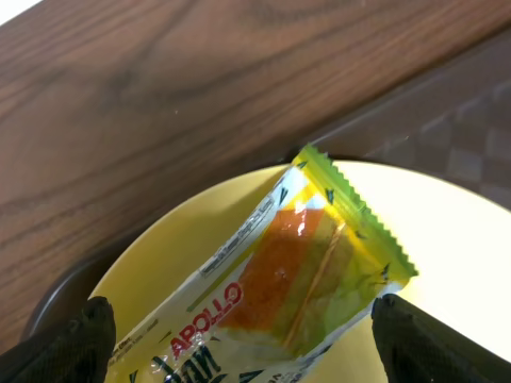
The brown tray @ (x=474, y=126) is the target; the vertical direction the plate @ (x=495, y=285) needs to travel in the image is up.
From the jaws, the brown tray @ (x=474, y=126) is off to the right as seen in the photo.
In the image, the sideways direction toward the plate @ (x=495, y=285) for the gripper is right.
